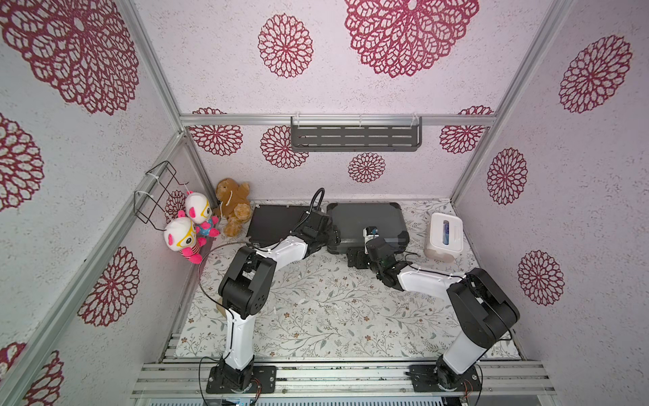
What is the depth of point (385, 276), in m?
0.709
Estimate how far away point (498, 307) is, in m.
0.491
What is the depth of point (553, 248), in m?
0.745
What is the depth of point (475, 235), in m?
1.124
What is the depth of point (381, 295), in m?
0.931
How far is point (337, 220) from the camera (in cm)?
105.1
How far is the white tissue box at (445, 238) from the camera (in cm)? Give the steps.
Edge pixels: (441, 262), (449, 215)
Actual span ~ 20.6 cm
Span in the image = sqrt((449 - 441)**2 + (262 - 215)**2) = 48 px
Focal length ~ 250 px
Depth = focal length * actual span / span in the image = 250 * 20.6 / 48 = 107.3 cm
